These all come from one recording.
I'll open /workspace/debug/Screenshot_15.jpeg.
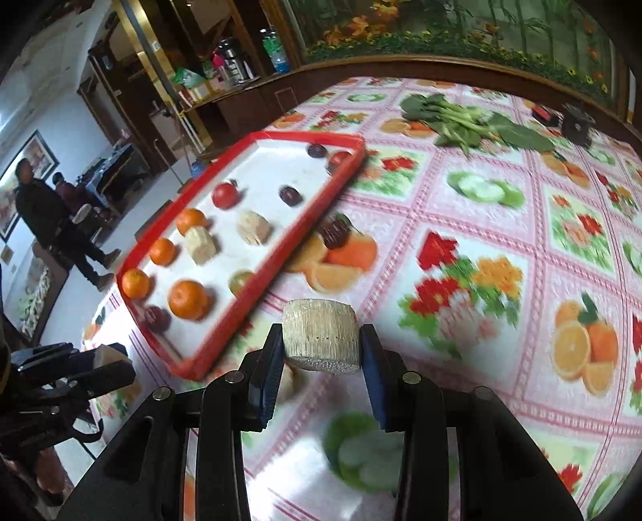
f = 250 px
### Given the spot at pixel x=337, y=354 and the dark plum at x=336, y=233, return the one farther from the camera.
I'd go with the dark plum at x=336, y=233.

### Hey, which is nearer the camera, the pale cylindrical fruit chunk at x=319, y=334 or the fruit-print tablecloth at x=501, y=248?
Should be the pale cylindrical fruit chunk.

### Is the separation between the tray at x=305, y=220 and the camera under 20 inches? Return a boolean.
True

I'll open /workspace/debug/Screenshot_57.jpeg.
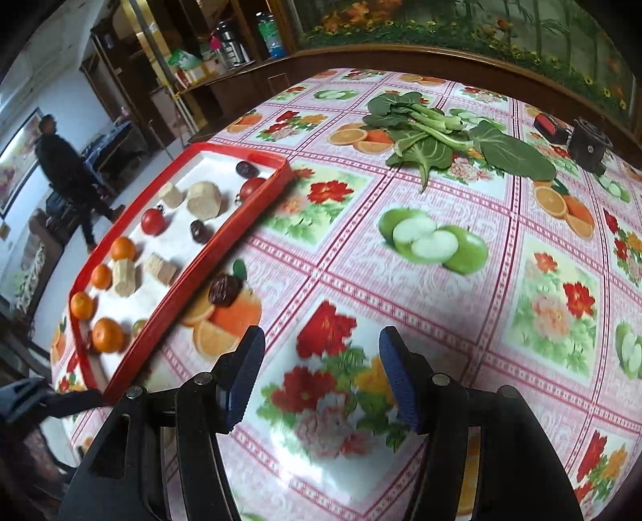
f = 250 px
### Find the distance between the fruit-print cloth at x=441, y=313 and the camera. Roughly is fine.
5 inches or so.

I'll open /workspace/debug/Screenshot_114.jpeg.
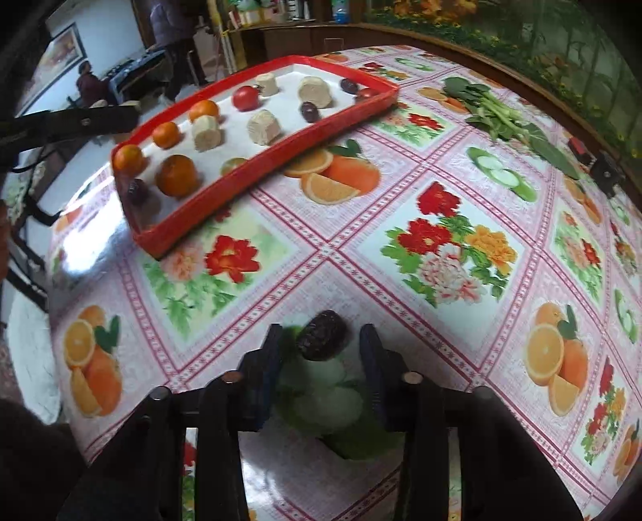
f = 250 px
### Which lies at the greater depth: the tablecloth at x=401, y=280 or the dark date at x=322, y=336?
The tablecloth is further.

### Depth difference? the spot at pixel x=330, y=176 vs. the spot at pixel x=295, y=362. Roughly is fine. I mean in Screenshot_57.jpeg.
About 3 inches.

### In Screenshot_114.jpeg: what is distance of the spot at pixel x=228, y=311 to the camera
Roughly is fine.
5 inches or so.

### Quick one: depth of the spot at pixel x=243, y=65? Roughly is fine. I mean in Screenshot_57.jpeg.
The depth is 42 inches.

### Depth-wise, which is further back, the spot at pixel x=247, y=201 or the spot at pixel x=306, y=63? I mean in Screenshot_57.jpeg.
The spot at pixel x=306, y=63 is farther.

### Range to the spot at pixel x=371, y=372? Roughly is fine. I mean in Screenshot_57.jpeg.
Looks like 5 inches.

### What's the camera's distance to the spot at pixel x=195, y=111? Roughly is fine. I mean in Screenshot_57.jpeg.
About 61 inches.

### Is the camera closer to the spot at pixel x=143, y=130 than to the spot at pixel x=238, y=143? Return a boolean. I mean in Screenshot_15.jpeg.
False

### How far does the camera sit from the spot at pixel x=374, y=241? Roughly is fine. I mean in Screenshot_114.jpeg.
Around 6 inches.

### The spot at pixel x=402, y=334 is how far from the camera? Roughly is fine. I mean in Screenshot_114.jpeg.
Around 5 inches.

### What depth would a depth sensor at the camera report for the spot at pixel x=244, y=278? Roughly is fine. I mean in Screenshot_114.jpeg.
6 inches.

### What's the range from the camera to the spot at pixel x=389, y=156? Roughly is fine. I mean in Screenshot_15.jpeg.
I'd say 10 inches.

